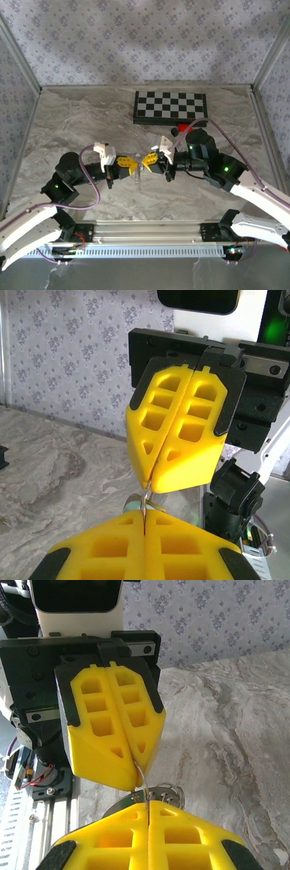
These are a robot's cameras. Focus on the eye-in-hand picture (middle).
Query: I need to know: is pixel (182, 300) over 100 mm from the camera?
(A) Yes
(B) No
Result: A
Query: From the viewpoint of this shot, is pixel (271, 570) under 190 mm away?
(A) Yes
(B) No
Result: B
Query: What distance is there between pixel (116, 422) and pixel (170, 470)?
(A) 721 mm
(B) 1480 mm
Result: A
Query: depth from camera for pixel (36, 331)
(A) 744 mm
(B) 1506 mm
(C) 367 mm
(D) 3048 mm
Result: A
Query: Give me the range from the camera to pixel (105, 423).
(A) 1287 mm
(B) 525 mm
(C) 822 mm
Result: C
Query: From this vantage point, how far off is pixel (116, 449)?
(A) 381 mm
(B) 210 mm
(C) 1249 mm
(D) 690 mm
Result: D
